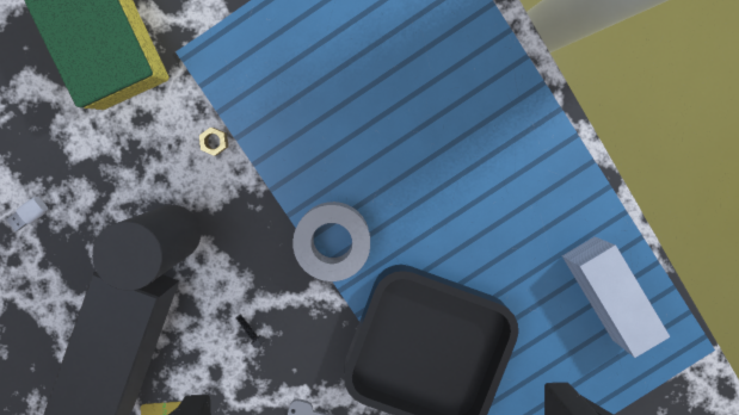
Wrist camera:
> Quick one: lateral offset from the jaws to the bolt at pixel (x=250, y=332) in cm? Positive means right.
-9.1
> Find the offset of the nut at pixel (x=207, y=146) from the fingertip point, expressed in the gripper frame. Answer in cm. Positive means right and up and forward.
(-12.3, 8.1, 24.1)
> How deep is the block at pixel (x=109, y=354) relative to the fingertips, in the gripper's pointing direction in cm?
20.9
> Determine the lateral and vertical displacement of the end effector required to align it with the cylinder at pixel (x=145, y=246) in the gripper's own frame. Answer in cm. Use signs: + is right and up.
(-14.2, 1.5)
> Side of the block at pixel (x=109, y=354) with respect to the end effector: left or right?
left
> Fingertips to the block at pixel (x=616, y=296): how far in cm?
28.6
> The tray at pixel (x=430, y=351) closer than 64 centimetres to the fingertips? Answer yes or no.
yes
